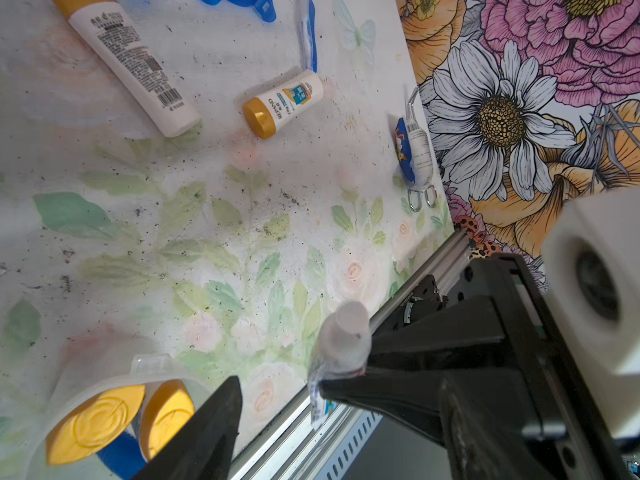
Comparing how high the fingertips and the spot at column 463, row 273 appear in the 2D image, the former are lower.
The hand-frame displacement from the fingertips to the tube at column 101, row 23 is 196 millimetres to the left, 133 millimetres up and 208 millimetres forward.
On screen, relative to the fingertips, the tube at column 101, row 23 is higher.
